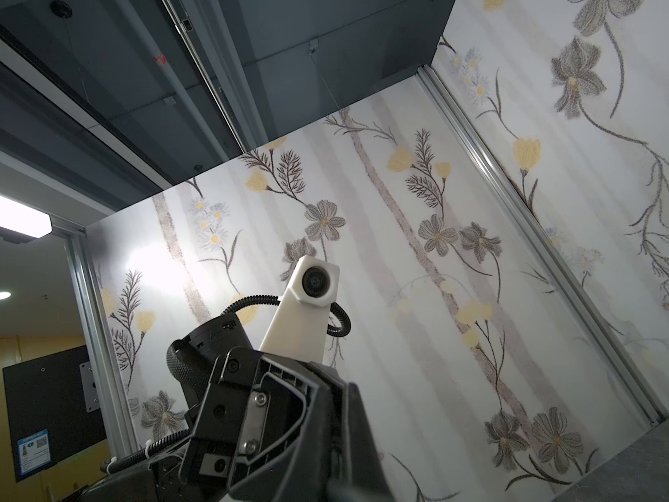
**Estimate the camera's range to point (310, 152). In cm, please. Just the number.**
79.7

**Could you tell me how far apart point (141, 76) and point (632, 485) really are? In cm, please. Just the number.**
262.7

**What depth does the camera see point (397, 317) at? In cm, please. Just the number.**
68.2

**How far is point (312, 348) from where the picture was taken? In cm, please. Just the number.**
20.9

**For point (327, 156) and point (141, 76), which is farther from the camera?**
point (141, 76)

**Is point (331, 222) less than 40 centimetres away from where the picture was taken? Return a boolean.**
False

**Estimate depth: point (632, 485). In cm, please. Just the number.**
48.1

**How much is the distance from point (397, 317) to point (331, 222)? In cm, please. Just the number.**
27.7

